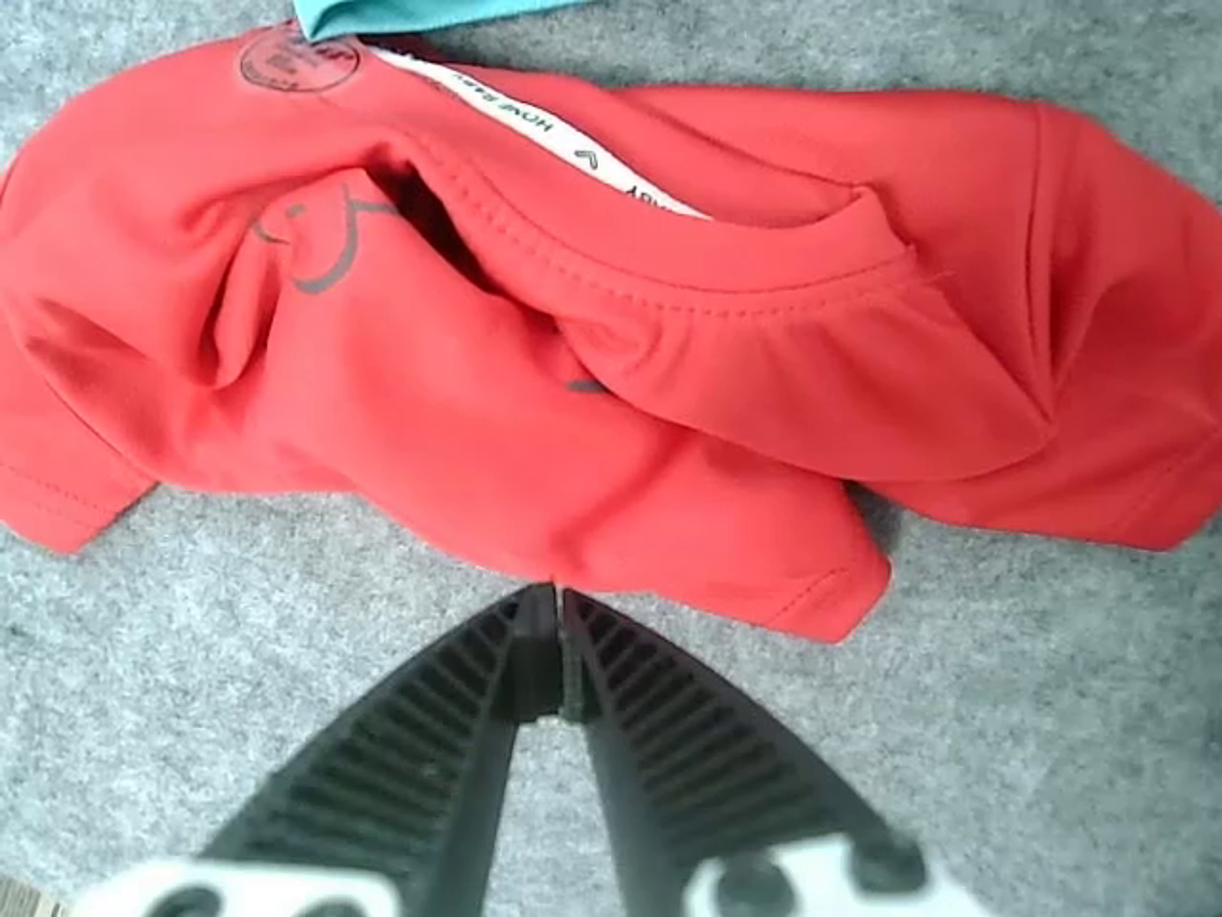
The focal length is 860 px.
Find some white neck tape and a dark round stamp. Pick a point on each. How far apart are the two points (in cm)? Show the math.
White neck tape: pixel (503, 117), depth ≈ 16.3 cm
Dark round stamp: pixel (298, 63), depth ≈ 17.3 cm
Offset in the image plane ≈ 4.4 cm
Depth offset = 17.3 − 16.3 = 1.0 cm
Straight-line distance = √(offset in the image plane² + depth offset²) = √(4.4² + 1.0²) = 4.5 cm
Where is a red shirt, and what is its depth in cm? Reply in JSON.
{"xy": [571, 363], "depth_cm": 16.5}
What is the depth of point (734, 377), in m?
0.165
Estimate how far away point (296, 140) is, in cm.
15.3
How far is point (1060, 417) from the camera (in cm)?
18.2
